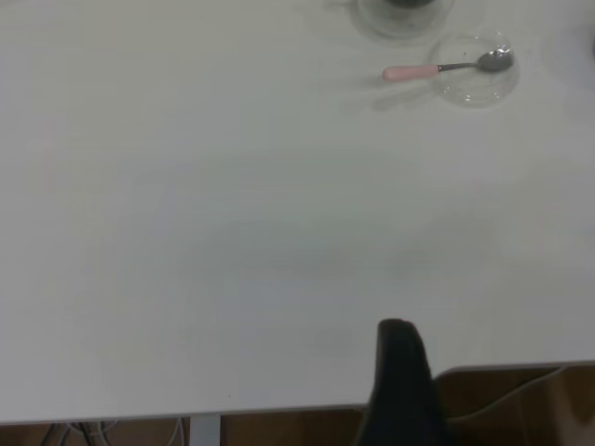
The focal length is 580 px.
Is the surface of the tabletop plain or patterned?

Plain

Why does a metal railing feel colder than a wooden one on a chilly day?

Metal conducts heat away from your hand faster than wood does, so it feels colder even at the same temperature.

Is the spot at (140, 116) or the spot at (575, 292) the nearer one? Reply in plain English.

Looks like the spot at (575, 292).

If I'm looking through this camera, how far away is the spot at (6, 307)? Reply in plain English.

478 mm from the camera.

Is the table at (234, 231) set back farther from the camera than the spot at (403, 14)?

No.

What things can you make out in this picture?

I can see a white table, a spoon with a pink handle, a small clear dish, part of another clear dish with something dark in it, some cables below the table edge, and a dark gripper finger.

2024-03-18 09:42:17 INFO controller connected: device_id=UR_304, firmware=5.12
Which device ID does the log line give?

UR_304

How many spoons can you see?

There is one spoon.

